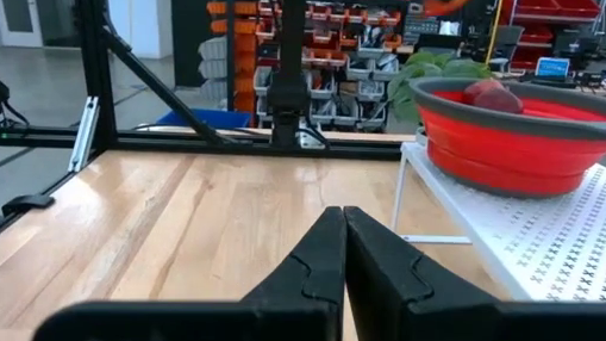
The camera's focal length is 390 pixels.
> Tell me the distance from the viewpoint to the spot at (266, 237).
0.514 m
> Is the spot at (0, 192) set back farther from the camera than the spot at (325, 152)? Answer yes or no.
yes
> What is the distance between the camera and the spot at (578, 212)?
0.324 m
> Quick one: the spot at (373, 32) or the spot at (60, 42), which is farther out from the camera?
the spot at (60, 42)
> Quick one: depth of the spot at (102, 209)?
0.559 m
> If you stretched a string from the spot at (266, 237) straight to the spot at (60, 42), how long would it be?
6.118 m
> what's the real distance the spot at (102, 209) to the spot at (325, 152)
0.421 m
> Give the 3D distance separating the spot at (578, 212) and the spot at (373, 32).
2.167 m
